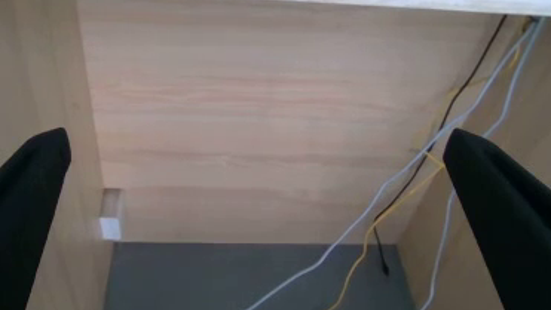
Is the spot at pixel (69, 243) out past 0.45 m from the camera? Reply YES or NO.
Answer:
YES.
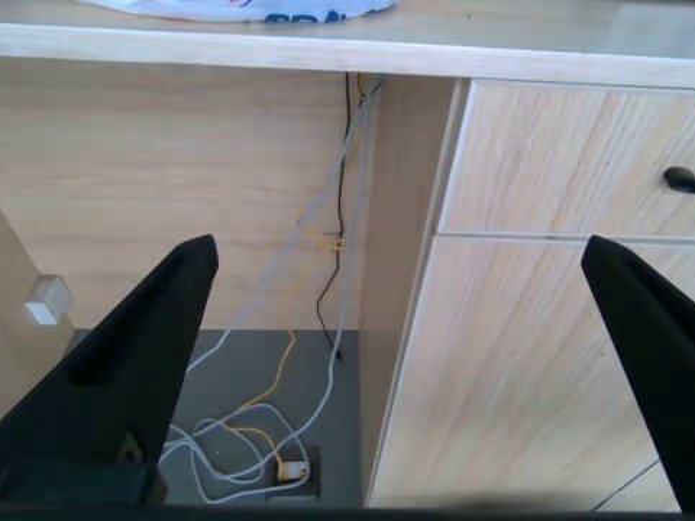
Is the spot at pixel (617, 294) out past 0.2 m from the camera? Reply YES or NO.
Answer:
NO.
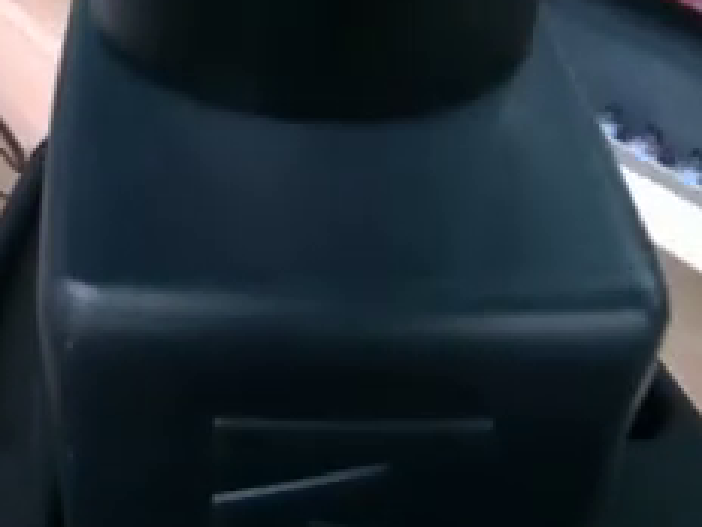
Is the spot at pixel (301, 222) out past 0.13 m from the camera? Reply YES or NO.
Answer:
NO.
